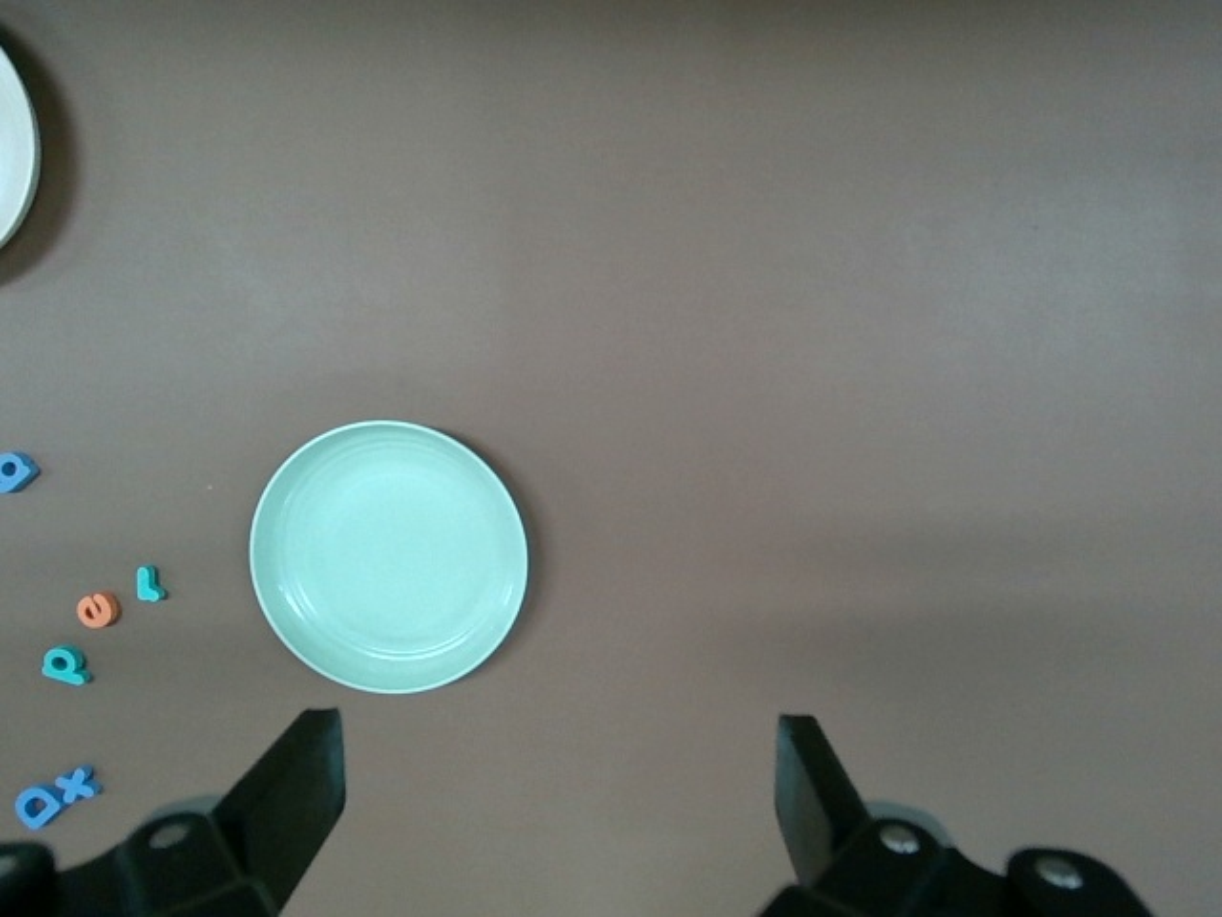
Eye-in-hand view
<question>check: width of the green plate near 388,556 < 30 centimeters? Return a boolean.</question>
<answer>True</answer>
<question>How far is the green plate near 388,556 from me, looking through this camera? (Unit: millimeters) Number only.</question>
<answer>546</answer>
